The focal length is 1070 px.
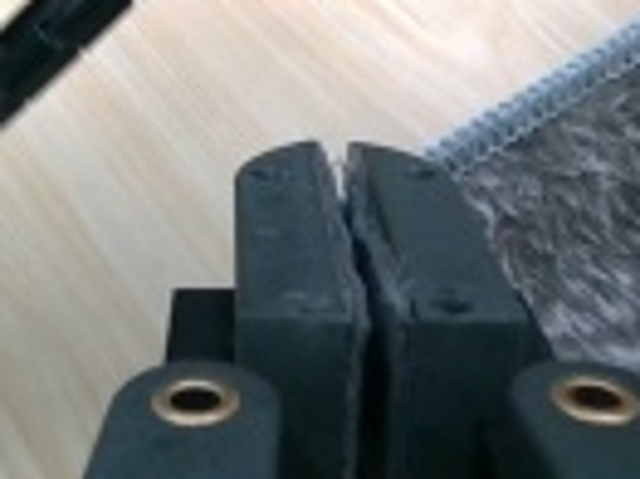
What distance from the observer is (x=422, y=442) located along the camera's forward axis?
80 millimetres

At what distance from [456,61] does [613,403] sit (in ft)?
0.829

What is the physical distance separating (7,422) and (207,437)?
0.617 feet

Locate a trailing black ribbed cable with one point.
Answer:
(17, 56)

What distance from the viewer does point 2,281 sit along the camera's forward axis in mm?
266

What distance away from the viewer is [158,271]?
0.883 feet

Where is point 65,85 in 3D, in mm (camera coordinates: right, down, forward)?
(-76, -46, 311)

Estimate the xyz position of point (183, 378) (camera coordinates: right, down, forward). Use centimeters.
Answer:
(-0.9, 0.9, 7.3)

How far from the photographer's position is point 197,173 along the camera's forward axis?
0.289 metres

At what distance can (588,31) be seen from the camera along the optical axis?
327mm

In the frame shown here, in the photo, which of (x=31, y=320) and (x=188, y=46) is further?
(x=188, y=46)

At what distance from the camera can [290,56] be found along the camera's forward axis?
31.9 centimetres

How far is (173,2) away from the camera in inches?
13.17

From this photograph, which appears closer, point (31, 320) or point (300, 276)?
point (300, 276)

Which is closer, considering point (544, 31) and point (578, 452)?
point (578, 452)

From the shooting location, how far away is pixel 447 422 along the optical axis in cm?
7.9

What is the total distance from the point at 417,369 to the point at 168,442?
0.020 meters

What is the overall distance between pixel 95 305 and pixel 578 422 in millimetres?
204
